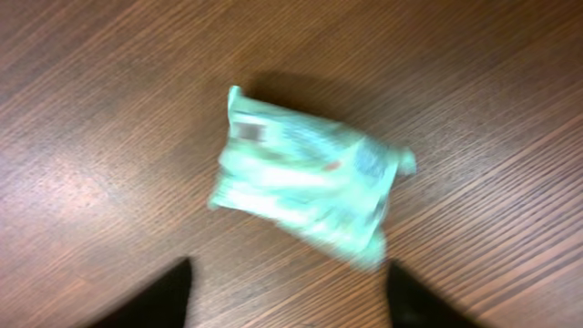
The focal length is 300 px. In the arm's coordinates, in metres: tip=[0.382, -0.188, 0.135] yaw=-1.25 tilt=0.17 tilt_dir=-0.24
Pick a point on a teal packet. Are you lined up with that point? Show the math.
Teal packet: at (308, 172)
Going straight down, the gripper lands at: (274, 170)
Error right in the picture ~ 0.022 m
Error up in the picture ~ -0.002 m
Picture right, in the arm's axes = (cos(yaw), sin(yaw)) = (cos(-1.25), sin(-1.25)) = (0.315, -0.949)
Picture up, in the arm's axes = (-sin(yaw), cos(yaw)) = (0.949, 0.315)
Move = error right * picture right + error up * picture up = 0.022 * (0.315, -0.949) + (-0.002) * (0.949, 0.315) = (0.005, -0.022) m
New position = tip + move = (0.382, -0.188) + (0.005, -0.022) = (0.387, -0.210) m
Length of the move = sqrt(0.005**2 + (-0.022)**2) = 0.023 m
Lined up (within 0.02 m)? 0.023 >= 0.02, so no
